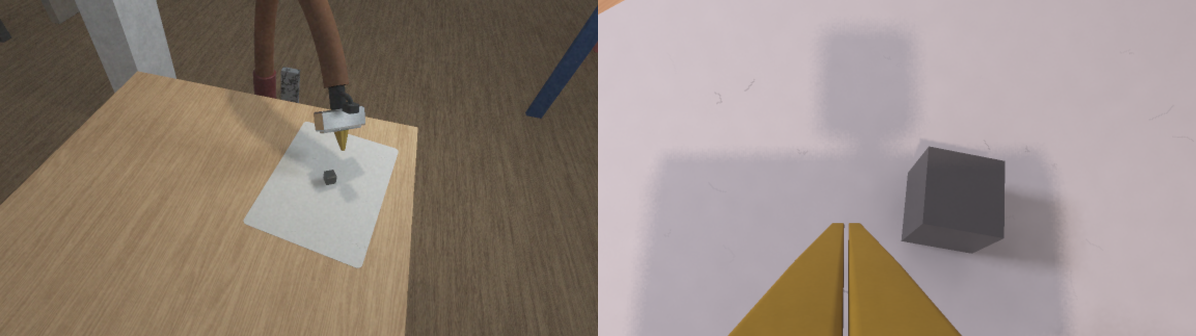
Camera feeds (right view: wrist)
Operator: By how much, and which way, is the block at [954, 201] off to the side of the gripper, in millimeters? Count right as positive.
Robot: +39
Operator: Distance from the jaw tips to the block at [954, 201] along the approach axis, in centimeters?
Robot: 5.8
